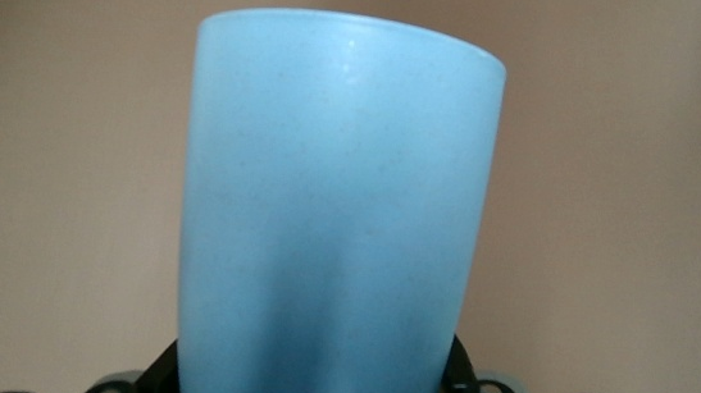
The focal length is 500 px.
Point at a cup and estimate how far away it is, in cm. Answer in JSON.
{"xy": [335, 220], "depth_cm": 9.0}
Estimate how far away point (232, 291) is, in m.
0.094
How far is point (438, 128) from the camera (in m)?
0.093
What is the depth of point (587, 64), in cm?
55.0
